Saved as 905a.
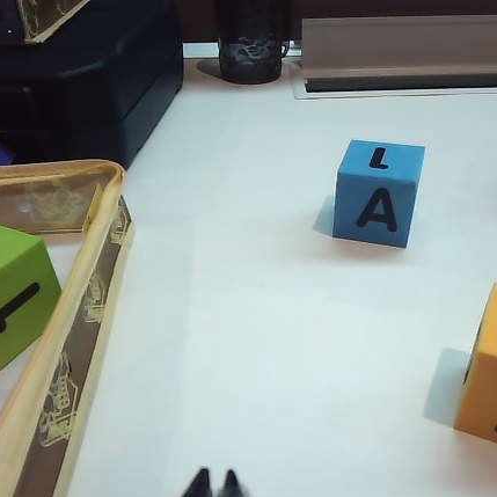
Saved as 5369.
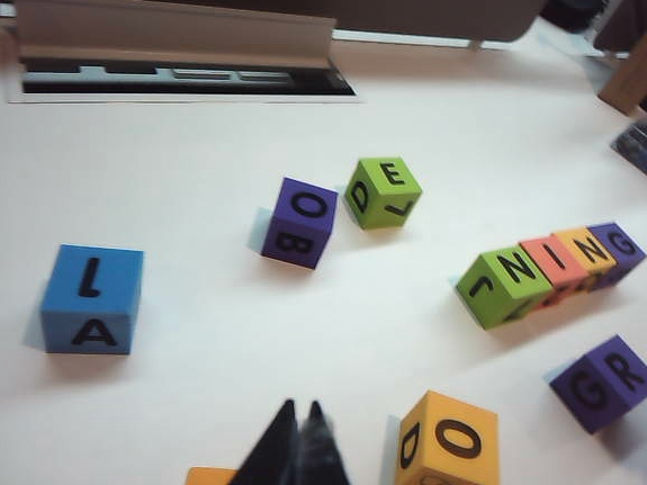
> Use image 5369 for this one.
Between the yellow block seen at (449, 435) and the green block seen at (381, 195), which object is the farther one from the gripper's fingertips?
The green block
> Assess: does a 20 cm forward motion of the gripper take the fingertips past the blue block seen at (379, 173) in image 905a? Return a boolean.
False
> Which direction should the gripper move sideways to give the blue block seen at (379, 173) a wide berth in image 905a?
Left
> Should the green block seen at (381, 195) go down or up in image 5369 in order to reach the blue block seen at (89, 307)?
Down
